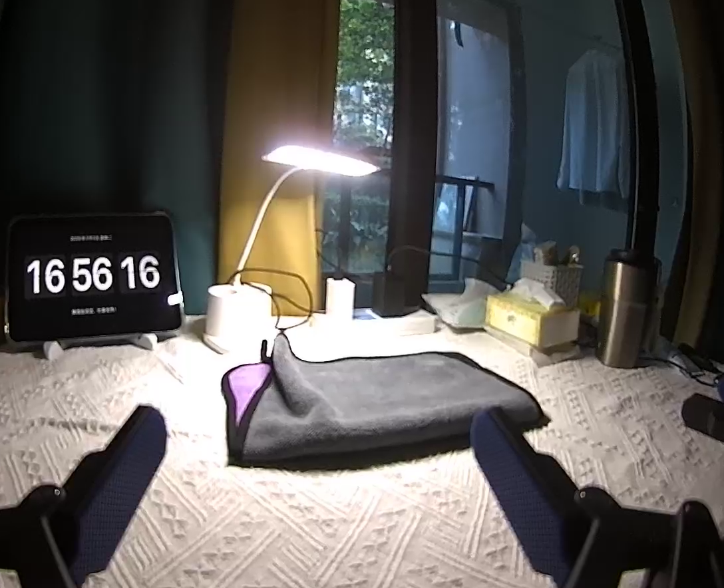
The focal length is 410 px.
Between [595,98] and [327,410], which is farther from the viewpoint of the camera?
[595,98]

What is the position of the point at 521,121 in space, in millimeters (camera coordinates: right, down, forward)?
(1019, -1069, 2261)

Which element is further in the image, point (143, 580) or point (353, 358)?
point (353, 358)

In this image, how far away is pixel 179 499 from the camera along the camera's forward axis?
0.225 metres

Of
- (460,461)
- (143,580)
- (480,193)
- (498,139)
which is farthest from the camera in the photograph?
(480,193)

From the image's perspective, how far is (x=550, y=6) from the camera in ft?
6.102

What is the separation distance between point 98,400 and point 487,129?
269.0cm

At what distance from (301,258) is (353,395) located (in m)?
0.264

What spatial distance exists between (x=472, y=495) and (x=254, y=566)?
161 millimetres

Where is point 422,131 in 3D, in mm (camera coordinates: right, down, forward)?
(122, -311, 737)

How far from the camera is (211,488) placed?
24.2 cm

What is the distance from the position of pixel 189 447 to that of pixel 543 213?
7.870 feet

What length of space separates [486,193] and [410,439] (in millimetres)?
2493

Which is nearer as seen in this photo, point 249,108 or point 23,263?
point 23,263

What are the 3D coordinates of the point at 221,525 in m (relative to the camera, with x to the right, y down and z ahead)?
(-0.082, 0.142, 0.210)

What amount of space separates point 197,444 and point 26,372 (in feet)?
0.806

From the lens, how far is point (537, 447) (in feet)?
1.065

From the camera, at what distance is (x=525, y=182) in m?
2.358

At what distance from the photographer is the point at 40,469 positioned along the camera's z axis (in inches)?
8.10

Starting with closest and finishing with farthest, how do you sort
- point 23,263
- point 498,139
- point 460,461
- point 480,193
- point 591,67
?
point 460,461
point 23,263
point 591,67
point 498,139
point 480,193

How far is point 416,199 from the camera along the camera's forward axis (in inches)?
30.06

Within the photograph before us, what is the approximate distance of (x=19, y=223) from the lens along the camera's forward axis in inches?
15.60

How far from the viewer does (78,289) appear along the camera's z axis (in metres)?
0.431
